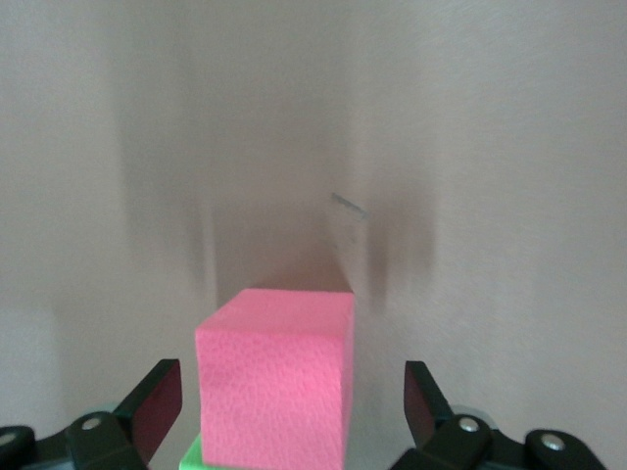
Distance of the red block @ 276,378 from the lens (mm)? roughly 138mm
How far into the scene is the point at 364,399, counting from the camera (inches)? roughly 8.1in
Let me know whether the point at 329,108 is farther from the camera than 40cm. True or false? false
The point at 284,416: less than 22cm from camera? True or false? true
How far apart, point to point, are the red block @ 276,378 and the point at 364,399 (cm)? roughly 8.6cm
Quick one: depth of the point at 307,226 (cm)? roughly 19.4cm
